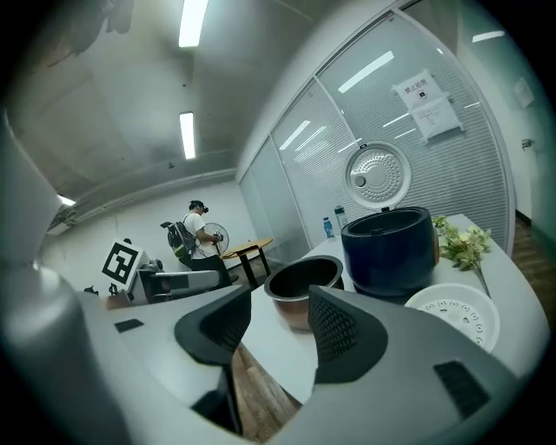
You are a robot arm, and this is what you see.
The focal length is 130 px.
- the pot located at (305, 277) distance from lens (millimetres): 455
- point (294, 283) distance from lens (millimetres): 446
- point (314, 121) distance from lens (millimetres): 1218
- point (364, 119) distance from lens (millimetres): 824
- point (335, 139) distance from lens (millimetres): 1115
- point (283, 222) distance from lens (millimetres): 2401
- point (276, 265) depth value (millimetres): 3098
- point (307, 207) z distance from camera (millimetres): 1770
